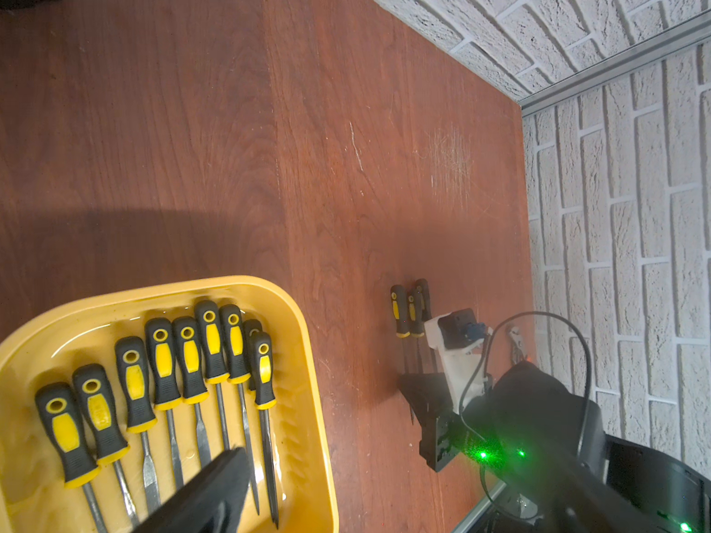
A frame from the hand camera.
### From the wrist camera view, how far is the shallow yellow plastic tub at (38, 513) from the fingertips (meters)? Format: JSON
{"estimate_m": 0.223}

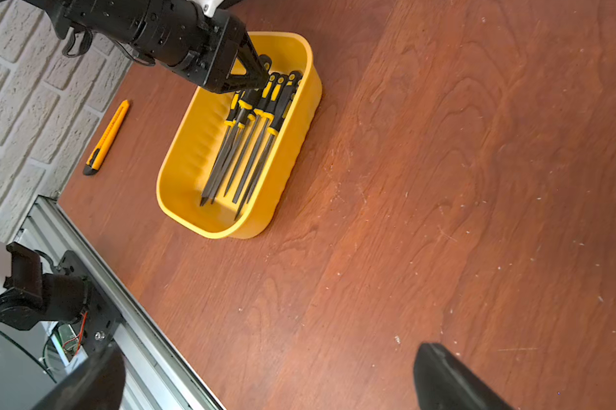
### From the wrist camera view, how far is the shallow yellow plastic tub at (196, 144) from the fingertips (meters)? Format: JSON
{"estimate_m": 0.398}

